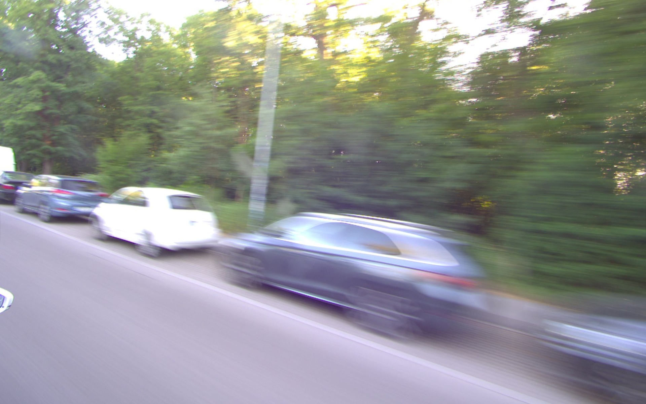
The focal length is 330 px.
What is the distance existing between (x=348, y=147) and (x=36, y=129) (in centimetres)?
2765

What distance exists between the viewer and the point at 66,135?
81.6 ft

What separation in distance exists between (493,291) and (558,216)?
217 cm

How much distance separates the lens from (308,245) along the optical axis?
5111 mm

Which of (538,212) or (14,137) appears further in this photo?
(14,137)

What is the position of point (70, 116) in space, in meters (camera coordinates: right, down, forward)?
(-17.37, -6.23, 22.67)

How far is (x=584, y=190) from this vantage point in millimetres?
7099

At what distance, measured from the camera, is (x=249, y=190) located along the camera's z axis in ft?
61.9

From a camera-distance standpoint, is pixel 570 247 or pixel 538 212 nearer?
pixel 570 247

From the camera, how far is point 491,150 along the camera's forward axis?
35.7ft

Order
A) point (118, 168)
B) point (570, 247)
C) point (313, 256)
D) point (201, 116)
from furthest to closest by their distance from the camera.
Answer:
point (118, 168)
point (201, 116)
point (570, 247)
point (313, 256)

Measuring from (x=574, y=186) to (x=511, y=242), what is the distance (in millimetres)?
1911

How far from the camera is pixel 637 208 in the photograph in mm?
6705

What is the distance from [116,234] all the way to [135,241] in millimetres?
919

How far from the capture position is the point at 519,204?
884 centimetres

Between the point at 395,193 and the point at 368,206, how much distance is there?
33.0 inches

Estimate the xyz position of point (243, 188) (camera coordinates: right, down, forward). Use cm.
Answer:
(-512, -138, 2088)

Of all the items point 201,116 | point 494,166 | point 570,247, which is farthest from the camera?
point 201,116

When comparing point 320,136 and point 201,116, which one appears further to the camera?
point 201,116

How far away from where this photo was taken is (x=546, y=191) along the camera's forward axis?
7991 mm

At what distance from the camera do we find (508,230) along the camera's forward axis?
8.19 m

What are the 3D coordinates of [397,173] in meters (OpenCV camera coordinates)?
(2.50, -1.23, 11.42)

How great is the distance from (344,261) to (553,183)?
6269 millimetres
